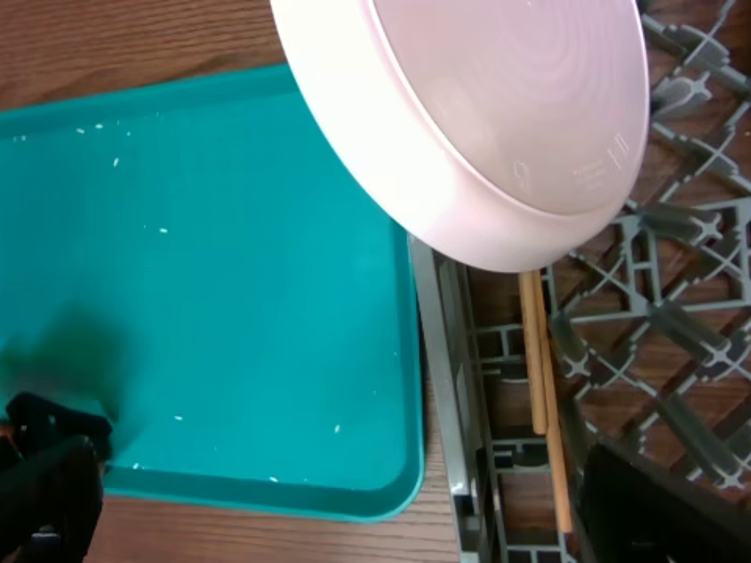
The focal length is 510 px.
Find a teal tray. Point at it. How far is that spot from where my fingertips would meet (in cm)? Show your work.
Where the fingertips would meet: at (338, 465), depth ≈ 9.5 cm
Teal tray: at (165, 257), depth ≈ 37.0 cm
Ahead = object depth - fingertip depth = 37.0 - 9.5 = 27.5 cm
Right of the fingertips ≈ -12.7 cm
Down from the fingertips ≈ -5.1 cm
Distance = √(ahead² + right² + down²) = √(27.5² + (-12.7)² + (-5.1)²) = 30.7 cm
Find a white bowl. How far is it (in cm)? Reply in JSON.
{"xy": [477, 96], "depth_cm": 15.0}
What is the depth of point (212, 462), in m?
0.389
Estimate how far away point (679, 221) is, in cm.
24.1
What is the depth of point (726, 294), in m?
0.262
